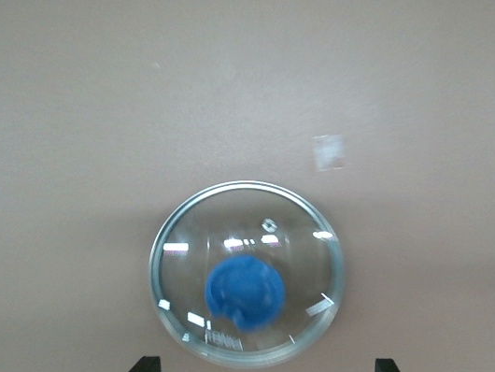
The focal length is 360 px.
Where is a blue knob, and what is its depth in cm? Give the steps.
Position in the image: (245, 290)
Edge pixels: (209, 274), (281, 311)
Size in the image = √((281 - 209)² + (311 - 274)²) = 81 px
Real size ≈ 6.2 cm
Depth = focal length × real size / size in the image = 360 × 6.2 / 81 = 27.6 cm
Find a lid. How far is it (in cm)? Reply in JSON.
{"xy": [247, 262], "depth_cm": 27.7}
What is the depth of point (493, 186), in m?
0.336
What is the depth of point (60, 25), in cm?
28.5
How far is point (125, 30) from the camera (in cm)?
28.9
